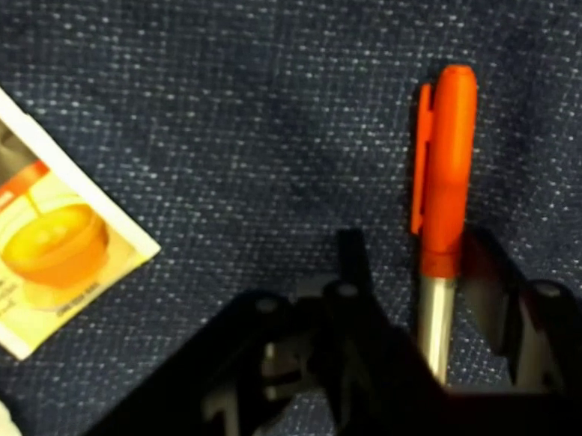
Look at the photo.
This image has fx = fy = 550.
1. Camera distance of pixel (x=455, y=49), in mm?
I'd estimate 154 mm.
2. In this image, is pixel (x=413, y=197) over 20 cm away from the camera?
No
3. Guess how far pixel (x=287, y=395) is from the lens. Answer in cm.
Roughly 12.2 cm from the viewpoint.
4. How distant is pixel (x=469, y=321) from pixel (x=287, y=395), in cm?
The distance is about 8.7 cm.
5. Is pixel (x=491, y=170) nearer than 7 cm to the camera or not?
No
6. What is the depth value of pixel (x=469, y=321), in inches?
Estimated at 7.2 in.
